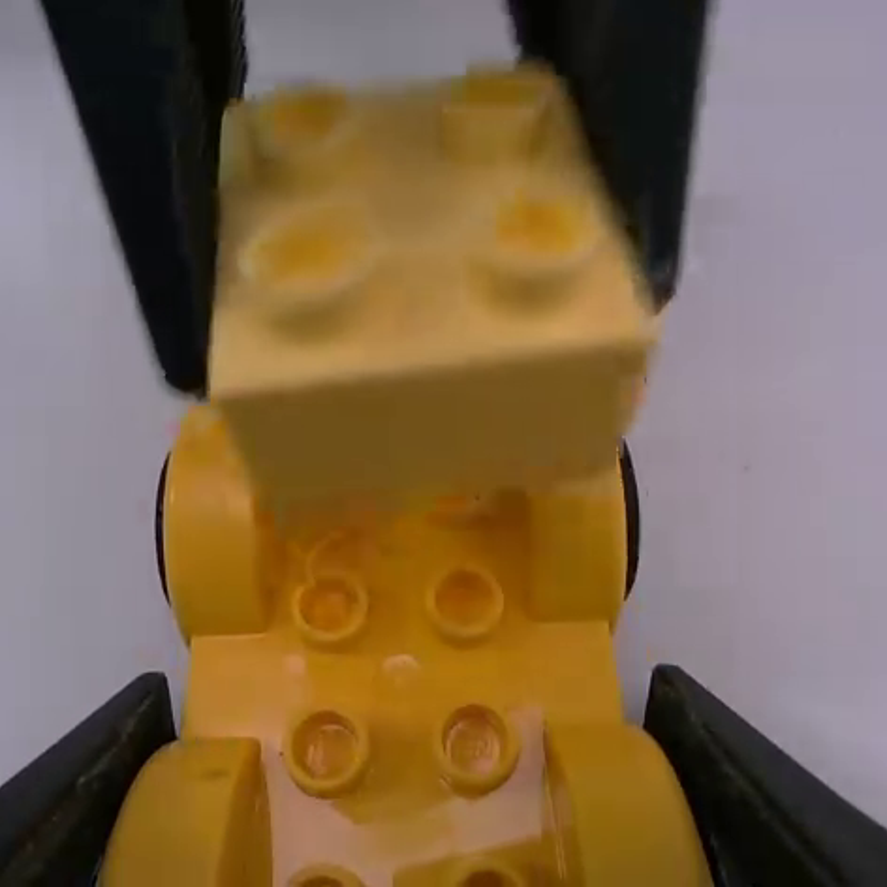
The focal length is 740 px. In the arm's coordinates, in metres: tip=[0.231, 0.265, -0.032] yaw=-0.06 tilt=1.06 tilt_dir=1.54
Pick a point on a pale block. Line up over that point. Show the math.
Pale block: pixel (416, 344)
Going straight down, the gripper lands at: (413, 714)
Gap right in the image ~ 0.004 m
Gap up in the image ~ 0.011 m
Image right, in the arm's axes = (cos(yaw), sin(yaw)) = (cos(-0.06), sin(-0.06)) = (0.998, -0.060)
Image up, in the arm's axes = (-sin(yaw), cos(yaw)) = (0.060, 0.998)
Move = gap right * image right + gap up * image up = 0.004 * (0.998, -0.060) + 0.011 * (0.060, 0.998) = (0.005, 0.011) m
Target = tip + move = (0.231, 0.265) + (0.005, 0.011) = (0.236, 0.276) m
Distance to move = sqrt(0.005**2 + 0.011**2) = 0.012 m
Lined up before moving (within 0.02 m)? 0.012 < 0.02, so yes
